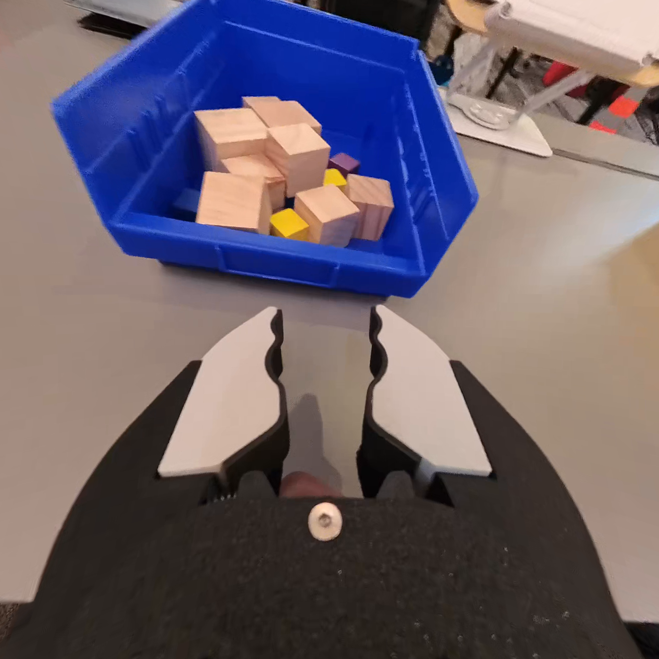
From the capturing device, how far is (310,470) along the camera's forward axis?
0.16 metres

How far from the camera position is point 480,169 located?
1.290ft

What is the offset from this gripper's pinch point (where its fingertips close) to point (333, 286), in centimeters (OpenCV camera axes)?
(0.4, -2.2, 5.6)

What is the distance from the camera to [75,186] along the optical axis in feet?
0.78

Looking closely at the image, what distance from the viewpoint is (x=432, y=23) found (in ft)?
4.20

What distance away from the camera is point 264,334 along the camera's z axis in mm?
105

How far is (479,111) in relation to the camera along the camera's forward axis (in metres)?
0.48

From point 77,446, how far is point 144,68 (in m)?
0.23

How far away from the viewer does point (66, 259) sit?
0.20 m

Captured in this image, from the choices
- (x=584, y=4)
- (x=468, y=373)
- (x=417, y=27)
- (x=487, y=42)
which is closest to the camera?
(x=468, y=373)

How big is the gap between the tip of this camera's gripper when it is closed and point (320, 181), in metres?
0.16

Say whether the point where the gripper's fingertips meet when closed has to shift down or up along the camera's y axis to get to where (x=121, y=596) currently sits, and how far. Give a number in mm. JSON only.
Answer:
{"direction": "down", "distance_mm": 49}

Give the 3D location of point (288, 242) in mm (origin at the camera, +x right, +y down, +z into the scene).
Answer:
(-26, -56, 177)

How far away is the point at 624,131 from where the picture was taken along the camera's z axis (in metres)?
2.86

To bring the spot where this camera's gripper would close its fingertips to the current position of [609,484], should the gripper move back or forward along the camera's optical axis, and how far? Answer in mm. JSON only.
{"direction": "forward", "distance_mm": 46}

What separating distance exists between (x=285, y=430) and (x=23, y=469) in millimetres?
159

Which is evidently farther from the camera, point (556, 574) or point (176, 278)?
point (176, 278)

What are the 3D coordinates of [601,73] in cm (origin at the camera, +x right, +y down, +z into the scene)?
(35.2, -33.1, 35.8)

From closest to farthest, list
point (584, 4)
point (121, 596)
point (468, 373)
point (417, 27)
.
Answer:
point (121, 596) < point (468, 373) < point (584, 4) < point (417, 27)

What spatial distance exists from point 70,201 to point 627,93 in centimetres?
229.6

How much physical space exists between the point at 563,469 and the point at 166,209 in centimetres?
34.0

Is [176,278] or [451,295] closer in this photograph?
[176,278]

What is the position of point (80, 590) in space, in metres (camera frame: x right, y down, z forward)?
(-0.040, 0.042, 0.044)

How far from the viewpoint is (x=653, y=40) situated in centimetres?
33.7

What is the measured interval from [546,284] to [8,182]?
49.8cm

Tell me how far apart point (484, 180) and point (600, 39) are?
0.592 ft

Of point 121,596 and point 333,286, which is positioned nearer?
point 121,596
